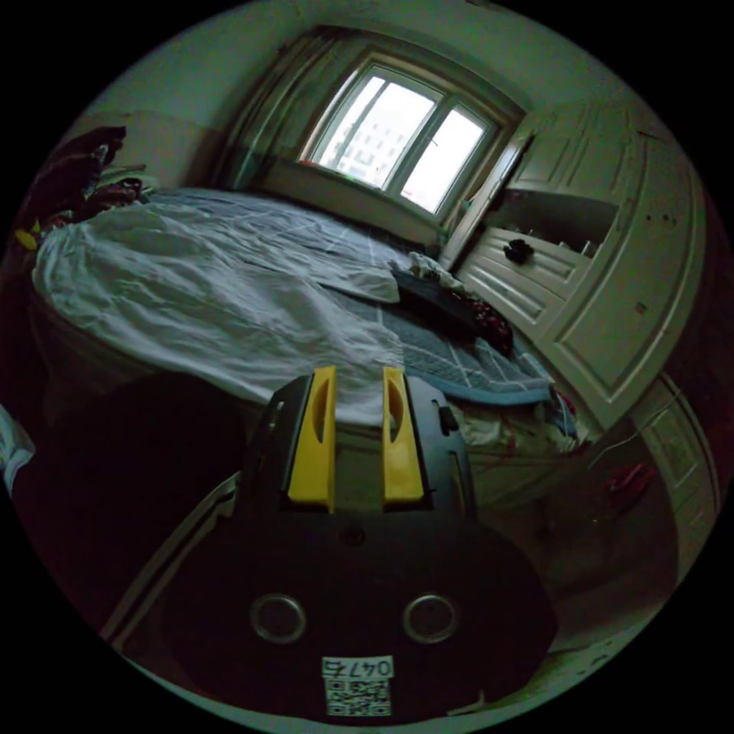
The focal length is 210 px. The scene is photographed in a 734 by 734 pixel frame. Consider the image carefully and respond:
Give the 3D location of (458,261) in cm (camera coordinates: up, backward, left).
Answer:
(113.1, -190.7, -94.0)

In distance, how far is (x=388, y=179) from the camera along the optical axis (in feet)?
7.041

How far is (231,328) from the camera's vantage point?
29.4 cm

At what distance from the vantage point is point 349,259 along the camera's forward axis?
90.0 cm

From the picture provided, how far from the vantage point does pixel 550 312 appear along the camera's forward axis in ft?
3.178

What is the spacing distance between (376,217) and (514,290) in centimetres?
201.6

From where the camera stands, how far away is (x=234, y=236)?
0.548 metres

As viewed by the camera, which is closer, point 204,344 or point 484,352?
point 204,344

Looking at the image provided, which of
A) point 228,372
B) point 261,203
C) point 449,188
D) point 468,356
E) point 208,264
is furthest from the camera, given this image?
point 449,188

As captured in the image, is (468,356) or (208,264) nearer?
(208,264)

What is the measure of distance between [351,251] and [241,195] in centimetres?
160.6

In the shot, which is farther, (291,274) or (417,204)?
(417,204)

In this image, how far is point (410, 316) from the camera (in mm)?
672

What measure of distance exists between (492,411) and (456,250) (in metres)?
2.083

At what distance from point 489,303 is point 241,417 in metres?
1.770

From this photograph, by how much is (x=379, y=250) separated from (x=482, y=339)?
43.91 inches

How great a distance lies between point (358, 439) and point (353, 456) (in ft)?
0.186

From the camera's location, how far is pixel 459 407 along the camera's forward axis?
1.456 ft

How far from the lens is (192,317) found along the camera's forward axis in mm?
269

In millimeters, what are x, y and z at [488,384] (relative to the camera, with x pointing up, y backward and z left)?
(-32, -557, -349)

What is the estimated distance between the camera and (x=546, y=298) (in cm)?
100.2

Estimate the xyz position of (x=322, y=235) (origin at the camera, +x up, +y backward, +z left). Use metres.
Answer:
(0.851, -1.156, 0.273)

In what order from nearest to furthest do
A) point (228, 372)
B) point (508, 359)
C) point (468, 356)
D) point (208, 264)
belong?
point (228, 372) < point (208, 264) < point (468, 356) < point (508, 359)
